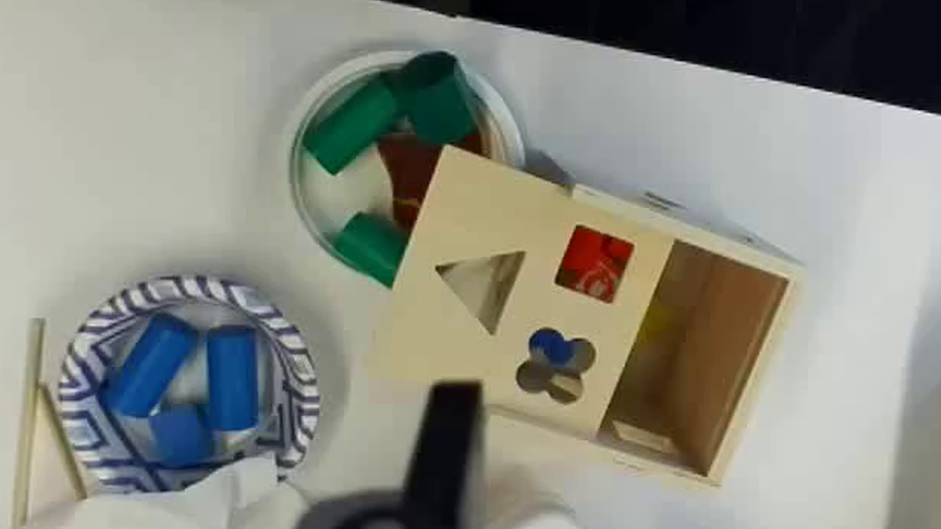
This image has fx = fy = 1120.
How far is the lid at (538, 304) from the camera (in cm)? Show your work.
Actual span ≈ 14.2 cm
Opposite edges: (406, 255), (634, 340)
Span in the image = √((634 - 406)² + (340 - 255)²) = 243 px
Depth = focal length · actual span / span in the image = 1120 · 14.2 / 243 = 65.4 cm
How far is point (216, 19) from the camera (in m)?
0.65
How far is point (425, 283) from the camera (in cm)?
62.8
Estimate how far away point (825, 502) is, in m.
0.81
